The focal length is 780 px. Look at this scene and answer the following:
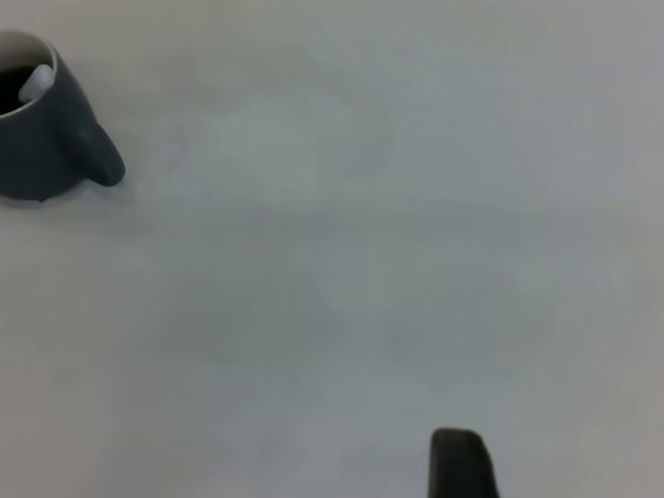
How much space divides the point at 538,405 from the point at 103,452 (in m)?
0.269

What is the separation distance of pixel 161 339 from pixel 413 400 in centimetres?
16.8

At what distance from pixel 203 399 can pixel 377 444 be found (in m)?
0.112

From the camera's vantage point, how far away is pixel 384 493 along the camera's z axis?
0.464 metres

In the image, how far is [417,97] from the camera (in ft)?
2.038

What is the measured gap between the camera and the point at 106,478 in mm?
465

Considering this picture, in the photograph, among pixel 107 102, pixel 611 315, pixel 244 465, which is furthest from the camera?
pixel 107 102

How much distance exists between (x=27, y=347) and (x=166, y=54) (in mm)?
265

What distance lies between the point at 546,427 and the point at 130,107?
383 mm

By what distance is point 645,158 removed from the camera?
59.5cm

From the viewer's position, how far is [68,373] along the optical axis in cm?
49.9

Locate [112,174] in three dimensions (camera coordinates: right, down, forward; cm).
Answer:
(-15.7, -5.3, 56.2)

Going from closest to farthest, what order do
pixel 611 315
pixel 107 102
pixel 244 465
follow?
pixel 244 465 < pixel 611 315 < pixel 107 102

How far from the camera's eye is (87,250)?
54.4 centimetres

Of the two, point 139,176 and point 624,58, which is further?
point 624,58

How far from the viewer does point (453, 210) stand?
0.567 meters

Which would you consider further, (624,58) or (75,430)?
(624,58)

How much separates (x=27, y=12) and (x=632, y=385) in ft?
1.801

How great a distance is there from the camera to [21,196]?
0.559m

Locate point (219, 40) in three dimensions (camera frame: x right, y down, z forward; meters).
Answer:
(-0.092, -0.171, 0.648)

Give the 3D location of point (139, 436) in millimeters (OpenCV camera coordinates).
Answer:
(-118, 115, 478)

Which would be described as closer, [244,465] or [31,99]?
[244,465]

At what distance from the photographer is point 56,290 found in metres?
0.528
